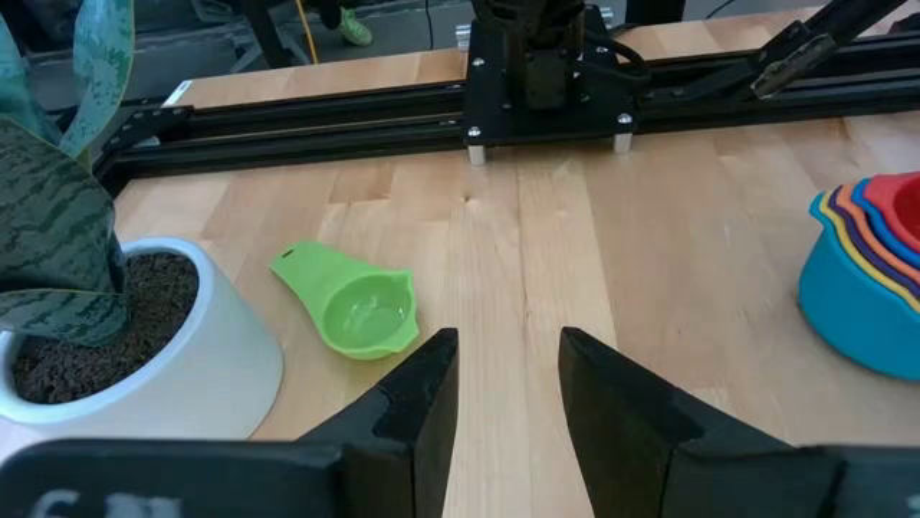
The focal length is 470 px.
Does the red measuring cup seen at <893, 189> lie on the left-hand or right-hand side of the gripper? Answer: Right
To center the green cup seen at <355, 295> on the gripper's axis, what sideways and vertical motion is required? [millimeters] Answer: 72 millimeters left, 52 millimeters down
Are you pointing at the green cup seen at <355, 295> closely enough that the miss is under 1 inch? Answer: Nope
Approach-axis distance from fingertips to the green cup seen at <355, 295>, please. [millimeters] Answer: 145 millimeters
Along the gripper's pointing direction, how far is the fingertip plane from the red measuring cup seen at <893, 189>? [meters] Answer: 0.096 meters
